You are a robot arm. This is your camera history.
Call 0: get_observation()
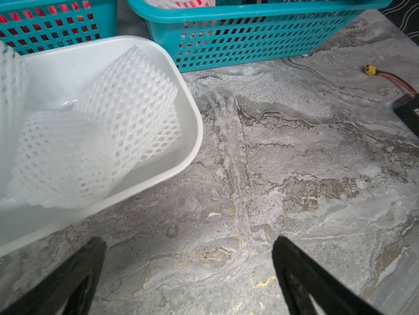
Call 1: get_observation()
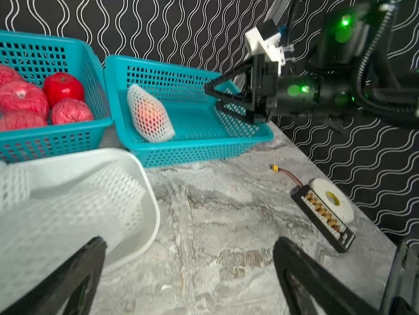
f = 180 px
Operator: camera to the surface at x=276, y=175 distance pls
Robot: 0.518 m
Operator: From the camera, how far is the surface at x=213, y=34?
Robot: 0.580 m
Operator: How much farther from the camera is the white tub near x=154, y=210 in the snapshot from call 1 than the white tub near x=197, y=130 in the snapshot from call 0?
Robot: 0.085 m
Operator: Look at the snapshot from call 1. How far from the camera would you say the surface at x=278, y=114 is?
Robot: 0.271 m
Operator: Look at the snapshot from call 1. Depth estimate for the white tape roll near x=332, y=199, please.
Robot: 0.555 m
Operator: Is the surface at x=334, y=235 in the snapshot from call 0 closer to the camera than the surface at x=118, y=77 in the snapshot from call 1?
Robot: Yes
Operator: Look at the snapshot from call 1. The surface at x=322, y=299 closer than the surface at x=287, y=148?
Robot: Yes
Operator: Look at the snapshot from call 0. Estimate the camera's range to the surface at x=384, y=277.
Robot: 0.236 m
